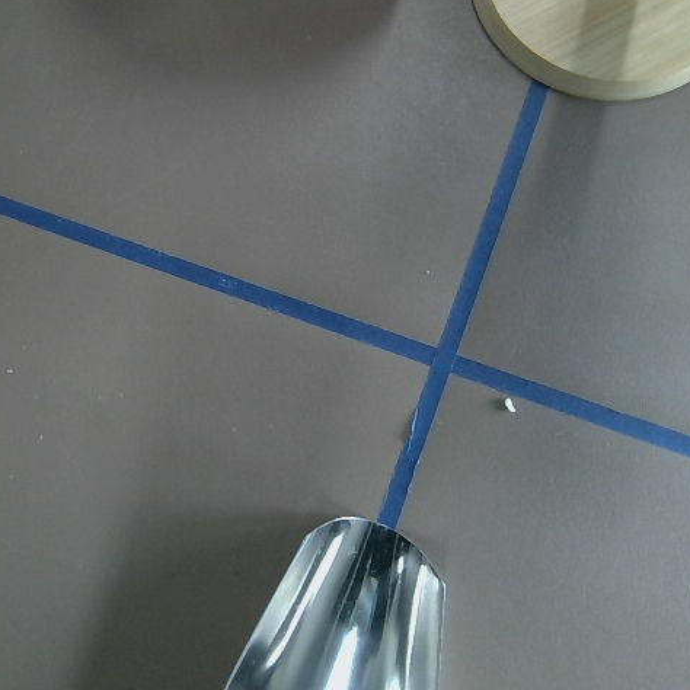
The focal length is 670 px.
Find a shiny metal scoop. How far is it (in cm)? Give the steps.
Position in the image: (351, 620)
Edge pixels: (270, 604), (443, 604)
Span in the image = 443 - 270 = 173 px
True span ≈ 8.5 cm
Depth = focal length * true span / span in the image = 670 * 8.5 / 173 = 32.9 cm
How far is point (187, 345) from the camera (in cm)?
35.8
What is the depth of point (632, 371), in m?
0.34
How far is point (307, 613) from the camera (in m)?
0.32
